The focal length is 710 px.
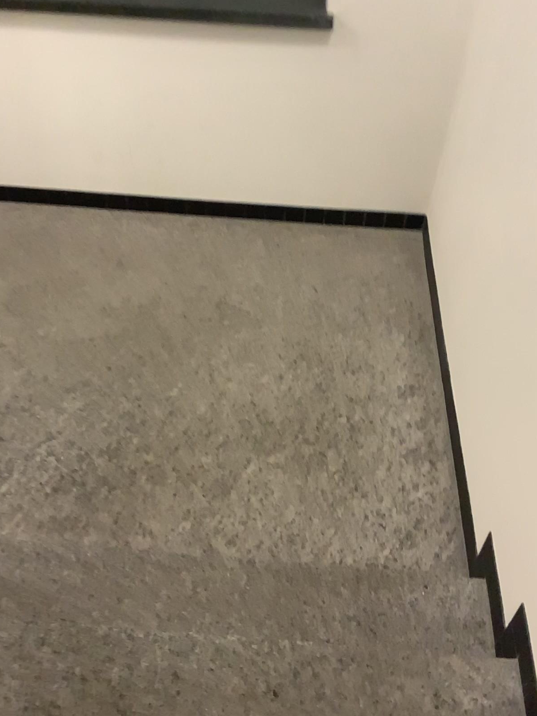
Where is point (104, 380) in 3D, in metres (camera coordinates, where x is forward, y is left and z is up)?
(2.81, 0.65, -0.09)

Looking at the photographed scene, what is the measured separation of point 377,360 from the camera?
2934 millimetres

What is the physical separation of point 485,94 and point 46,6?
71.8 inches

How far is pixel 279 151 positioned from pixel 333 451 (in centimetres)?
148

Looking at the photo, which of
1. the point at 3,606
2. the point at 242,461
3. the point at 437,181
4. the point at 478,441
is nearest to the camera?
the point at 3,606

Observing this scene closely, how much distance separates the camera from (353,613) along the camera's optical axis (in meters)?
2.00

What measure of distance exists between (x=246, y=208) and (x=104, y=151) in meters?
0.73

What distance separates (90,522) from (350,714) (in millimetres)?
1089

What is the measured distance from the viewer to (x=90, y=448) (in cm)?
258

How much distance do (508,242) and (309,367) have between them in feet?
3.44

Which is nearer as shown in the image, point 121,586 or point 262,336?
point 121,586

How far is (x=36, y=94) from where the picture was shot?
318 centimetres

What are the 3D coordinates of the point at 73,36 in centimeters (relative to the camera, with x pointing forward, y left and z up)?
(299, 82, 135)

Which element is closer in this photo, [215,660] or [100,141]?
[215,660]

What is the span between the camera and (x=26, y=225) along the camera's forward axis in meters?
3.50

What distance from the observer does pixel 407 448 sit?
262 centimetres

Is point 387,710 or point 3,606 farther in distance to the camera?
point 3,606

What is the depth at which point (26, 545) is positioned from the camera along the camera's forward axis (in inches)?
86.3

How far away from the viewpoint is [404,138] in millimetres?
3209

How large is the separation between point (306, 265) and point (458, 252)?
851 mm

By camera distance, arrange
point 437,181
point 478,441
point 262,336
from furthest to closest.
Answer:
point 437,181, point 262,336, point 478,441

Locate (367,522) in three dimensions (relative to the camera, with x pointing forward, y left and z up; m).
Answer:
(2.38, -0.33, -0.55)

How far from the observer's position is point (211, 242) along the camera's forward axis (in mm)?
3438
